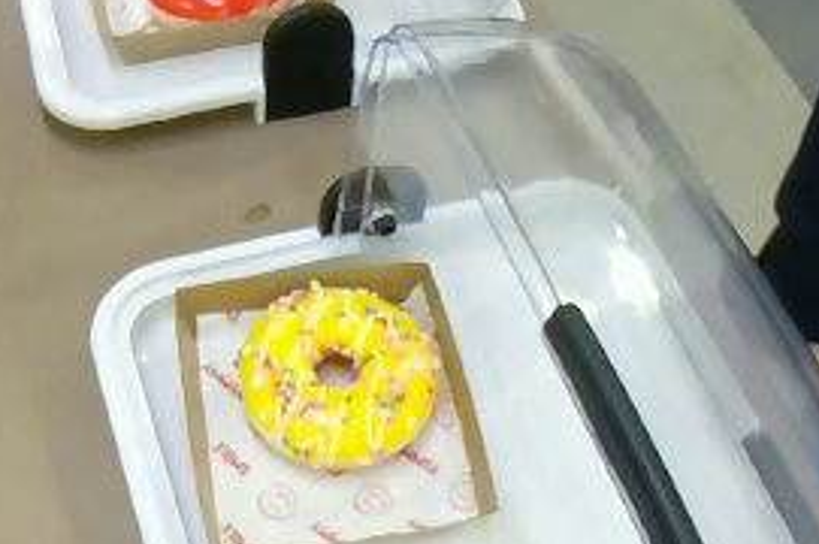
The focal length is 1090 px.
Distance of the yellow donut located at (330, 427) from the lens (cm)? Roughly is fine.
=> The depth is 50 cm.
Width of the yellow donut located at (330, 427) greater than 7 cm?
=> Yep
